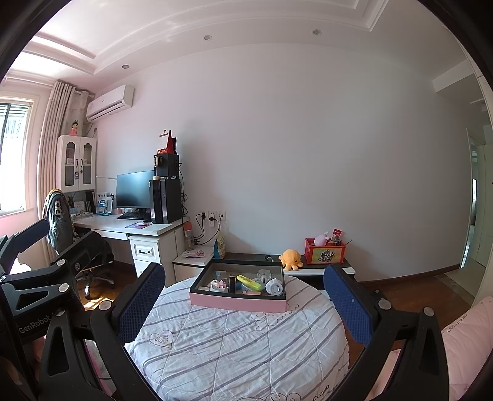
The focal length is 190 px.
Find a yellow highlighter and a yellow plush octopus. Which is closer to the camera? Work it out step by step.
Yellow highlighter: at (249, 282), depth ~ 57.1 cm
Yellow plush octopus: at (291, 260), depth ~ 140.2 cm
Depths: 57.1 < 140.2
Closer: yellow highlighter
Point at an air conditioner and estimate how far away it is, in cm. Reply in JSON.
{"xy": [111, 103], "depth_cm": 161.4}
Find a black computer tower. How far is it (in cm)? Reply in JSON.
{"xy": [165, 200], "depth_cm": 145.5}
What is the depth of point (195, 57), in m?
1.560
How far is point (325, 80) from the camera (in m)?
1.412
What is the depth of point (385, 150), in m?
1.416
